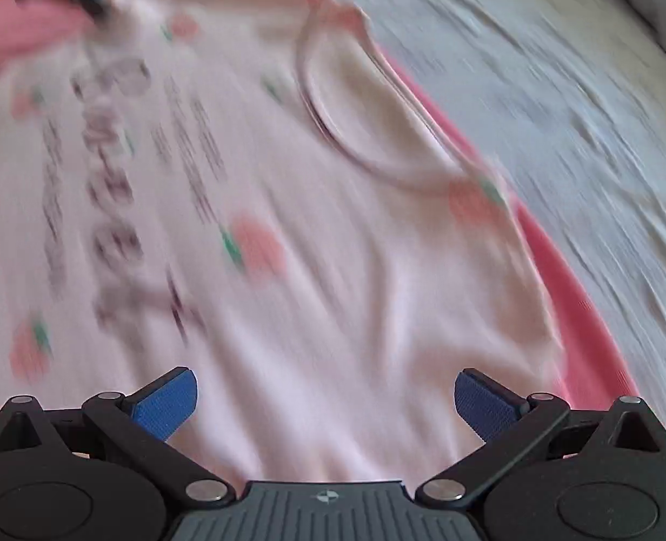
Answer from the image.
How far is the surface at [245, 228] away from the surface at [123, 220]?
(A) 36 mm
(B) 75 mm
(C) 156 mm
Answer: B
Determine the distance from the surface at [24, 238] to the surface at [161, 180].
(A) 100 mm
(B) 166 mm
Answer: A
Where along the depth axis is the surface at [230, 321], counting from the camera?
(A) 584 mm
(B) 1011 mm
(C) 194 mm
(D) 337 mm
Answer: C
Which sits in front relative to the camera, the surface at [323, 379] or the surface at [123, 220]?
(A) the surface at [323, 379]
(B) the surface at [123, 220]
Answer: A
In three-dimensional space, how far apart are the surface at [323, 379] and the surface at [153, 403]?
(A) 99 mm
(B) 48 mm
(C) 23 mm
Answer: A
